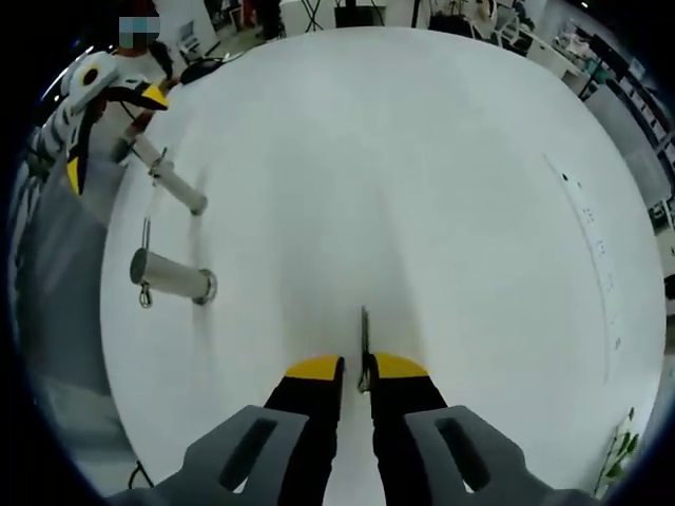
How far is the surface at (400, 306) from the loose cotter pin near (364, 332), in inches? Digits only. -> 1.0
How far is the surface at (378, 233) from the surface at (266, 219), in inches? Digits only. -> 3.1
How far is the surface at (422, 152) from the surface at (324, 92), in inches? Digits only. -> 5.3
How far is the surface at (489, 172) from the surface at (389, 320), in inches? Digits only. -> 6.0
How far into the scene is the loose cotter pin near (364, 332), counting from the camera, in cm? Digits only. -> 12.6
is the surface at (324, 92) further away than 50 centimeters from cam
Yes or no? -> no
